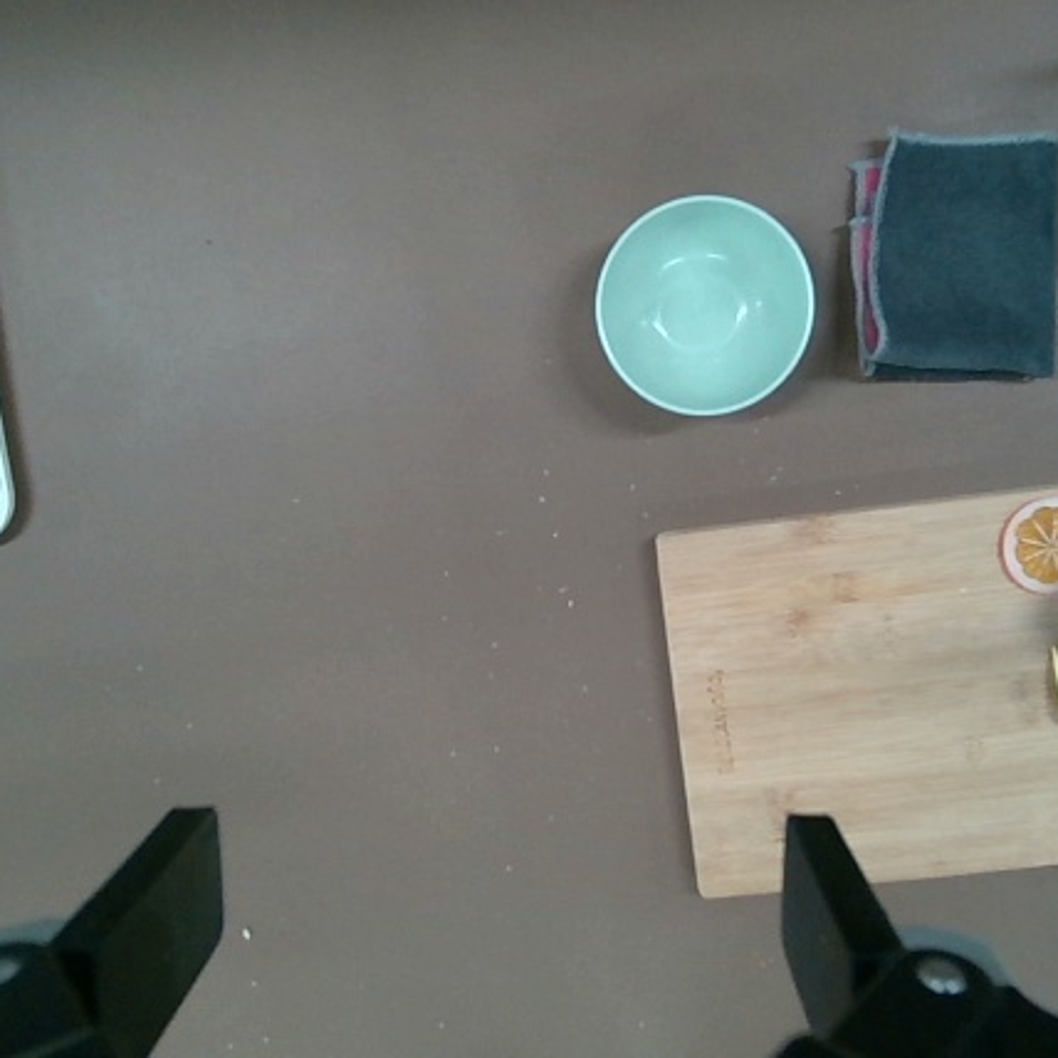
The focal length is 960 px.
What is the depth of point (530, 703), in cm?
61.6
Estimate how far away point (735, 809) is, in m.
0.604
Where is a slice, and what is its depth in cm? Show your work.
Position in the image: (1049, 535)
Endpoints: (1050, 498), (1050, 594)
Apparent size = 594 − 498 = 96 px
True size ≈ 5.8 cm
Depth = focal length × true size / apparent size = 960 × 5.8 / 96 = 58.0 cm
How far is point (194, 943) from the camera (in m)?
0.140
